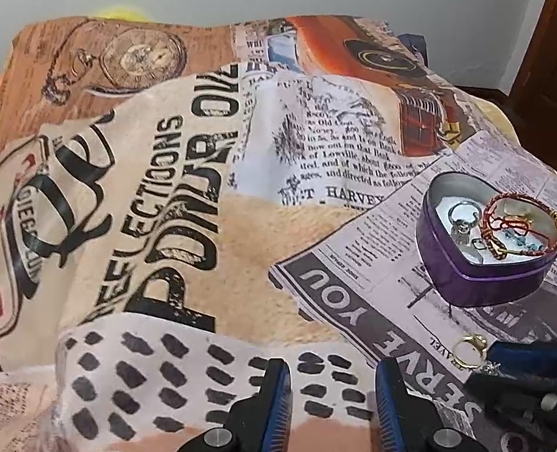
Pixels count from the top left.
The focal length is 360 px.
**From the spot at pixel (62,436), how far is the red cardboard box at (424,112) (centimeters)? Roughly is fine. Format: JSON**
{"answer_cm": null}

**Give a pixel on the newspaper-print blanket, and its distance along the optical axis in centimeters. Format: JSON**
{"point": [168, 229], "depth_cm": 18}

**The spot at pixel (303,43) is how far from the camera (centimeters)? Roughly is fine. Format: JSON**
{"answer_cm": 62}

**Which one is less deep in the scene, the spot at pixel (267,351) or the spot at pixel (429,429)? Format: JSON**
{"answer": "spot at pixel (429,429)"}

